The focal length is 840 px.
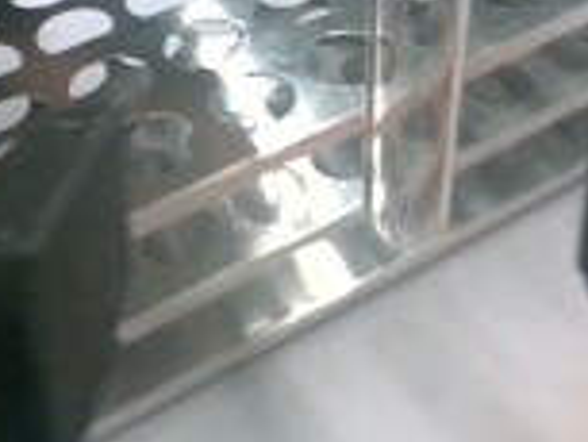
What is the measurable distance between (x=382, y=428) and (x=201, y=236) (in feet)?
0.21

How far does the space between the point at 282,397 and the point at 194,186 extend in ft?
0.24

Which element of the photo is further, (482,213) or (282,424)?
(482,213)

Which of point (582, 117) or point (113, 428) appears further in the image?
point (582, 117)

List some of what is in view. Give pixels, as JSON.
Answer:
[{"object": "metal rack", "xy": [63, 94]}]

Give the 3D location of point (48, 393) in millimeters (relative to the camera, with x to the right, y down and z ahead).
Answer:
(-22, 15, 75)

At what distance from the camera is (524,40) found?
0.611 ft

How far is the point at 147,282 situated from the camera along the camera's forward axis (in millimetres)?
188

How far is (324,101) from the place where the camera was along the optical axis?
176 millimetres

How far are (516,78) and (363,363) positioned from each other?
84 millimetres

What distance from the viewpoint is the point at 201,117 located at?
17.6cm

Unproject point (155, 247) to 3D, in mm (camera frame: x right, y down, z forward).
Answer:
(-32, 6, 194)

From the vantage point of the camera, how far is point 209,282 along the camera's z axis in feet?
0.61

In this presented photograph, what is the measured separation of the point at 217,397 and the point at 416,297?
5.9 cm

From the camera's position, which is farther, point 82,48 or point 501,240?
point 501,240

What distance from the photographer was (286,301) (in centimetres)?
21.5

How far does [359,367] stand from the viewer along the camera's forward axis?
0.22 metres

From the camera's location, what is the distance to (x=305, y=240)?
19.5cm
